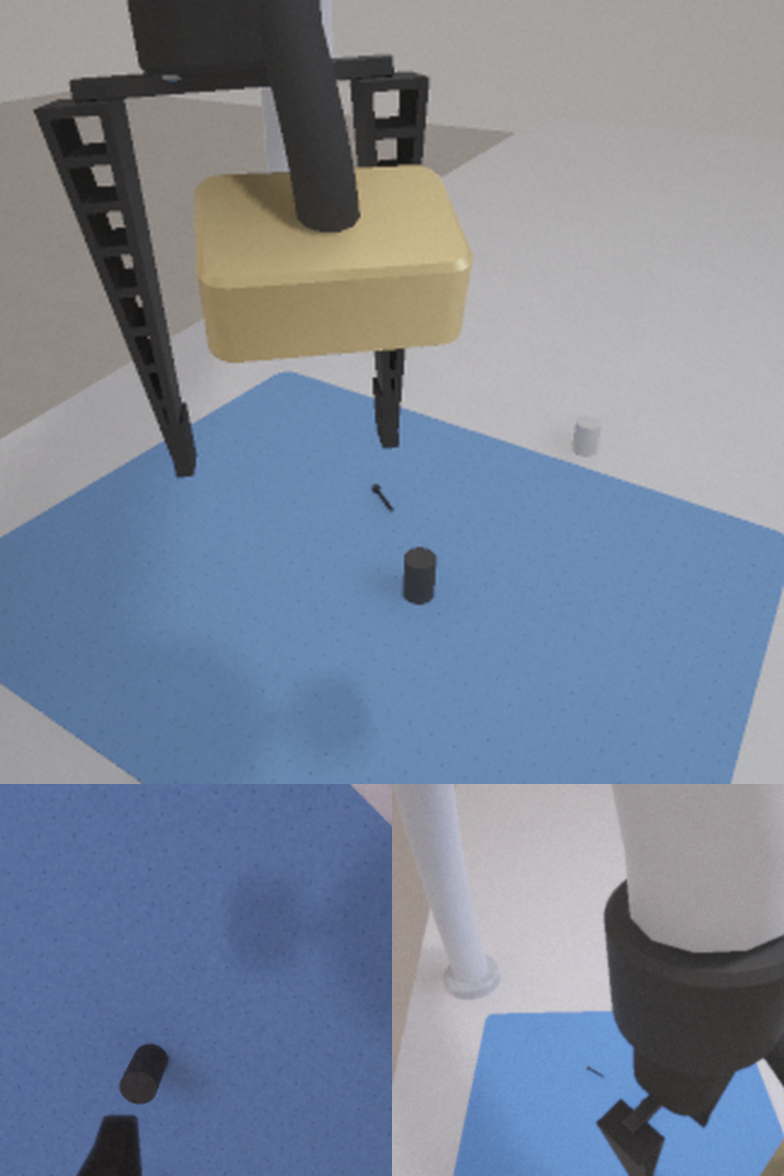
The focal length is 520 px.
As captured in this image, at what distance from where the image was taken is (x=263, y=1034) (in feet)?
0.814

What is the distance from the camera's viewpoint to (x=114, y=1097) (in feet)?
0.897

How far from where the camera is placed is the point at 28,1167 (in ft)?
0.977

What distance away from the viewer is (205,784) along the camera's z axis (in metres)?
0.209

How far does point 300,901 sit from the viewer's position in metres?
0.221

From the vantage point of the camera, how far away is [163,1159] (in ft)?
0.932
